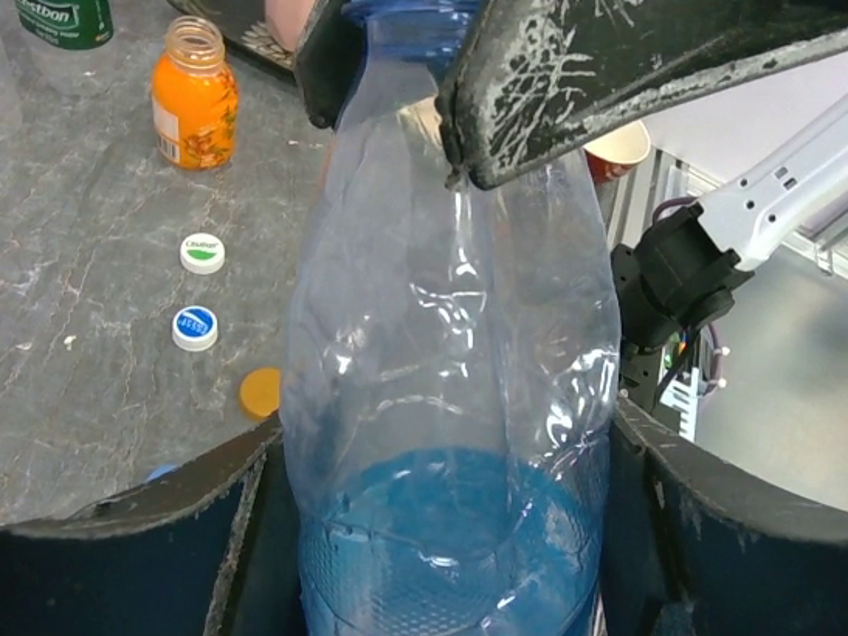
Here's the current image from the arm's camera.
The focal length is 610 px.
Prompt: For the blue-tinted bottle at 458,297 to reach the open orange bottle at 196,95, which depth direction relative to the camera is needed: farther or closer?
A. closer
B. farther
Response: B. farther

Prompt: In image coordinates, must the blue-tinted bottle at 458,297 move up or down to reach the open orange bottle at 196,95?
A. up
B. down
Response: A. up

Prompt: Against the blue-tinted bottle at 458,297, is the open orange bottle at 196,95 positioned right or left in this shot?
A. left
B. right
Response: A. left

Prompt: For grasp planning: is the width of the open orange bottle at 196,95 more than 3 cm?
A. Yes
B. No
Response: A. Yes

